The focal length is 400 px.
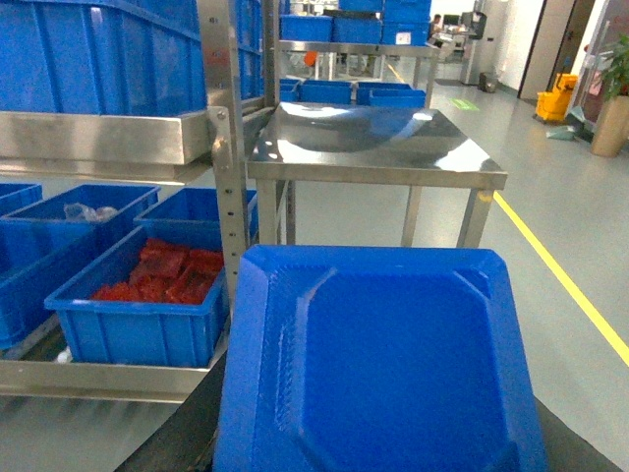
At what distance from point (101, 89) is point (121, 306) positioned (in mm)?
460

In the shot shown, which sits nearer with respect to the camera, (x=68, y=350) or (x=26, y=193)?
(x=68, y=350)

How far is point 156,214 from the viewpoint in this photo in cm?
143.5

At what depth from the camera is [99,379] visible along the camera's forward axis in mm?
910

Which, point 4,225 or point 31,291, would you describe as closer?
point 31,291

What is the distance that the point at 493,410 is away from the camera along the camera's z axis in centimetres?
6.0

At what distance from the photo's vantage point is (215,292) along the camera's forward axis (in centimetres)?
91.8

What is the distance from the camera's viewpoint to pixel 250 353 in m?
0.064

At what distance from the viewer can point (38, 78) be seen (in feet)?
1.890

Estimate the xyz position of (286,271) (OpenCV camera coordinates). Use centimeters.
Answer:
(-0.6, 0.4, 6.6)

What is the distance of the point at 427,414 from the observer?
0.203 ft

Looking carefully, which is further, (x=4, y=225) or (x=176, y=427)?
(x=4, y=225)

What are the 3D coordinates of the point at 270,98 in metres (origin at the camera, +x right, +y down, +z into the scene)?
(-0.176, -0.490, 1.316)

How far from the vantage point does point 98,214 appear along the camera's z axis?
1551mm

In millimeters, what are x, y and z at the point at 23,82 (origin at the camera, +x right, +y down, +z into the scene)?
(-440, -241, 580)

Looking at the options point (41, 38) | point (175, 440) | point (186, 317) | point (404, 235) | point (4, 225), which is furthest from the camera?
point (404, 235)

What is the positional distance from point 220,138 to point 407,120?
681 millimetres

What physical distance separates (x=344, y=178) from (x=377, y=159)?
0.097m

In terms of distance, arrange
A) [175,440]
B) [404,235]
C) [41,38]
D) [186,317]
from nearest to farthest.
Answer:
[175,440]
[41,38]
[186,317]
[404,235]

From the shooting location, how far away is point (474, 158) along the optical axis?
92.3 centimetres

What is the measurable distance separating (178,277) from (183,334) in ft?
1.007

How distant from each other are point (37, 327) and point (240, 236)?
0.607 meters

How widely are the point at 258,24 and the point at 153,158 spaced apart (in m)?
0.844
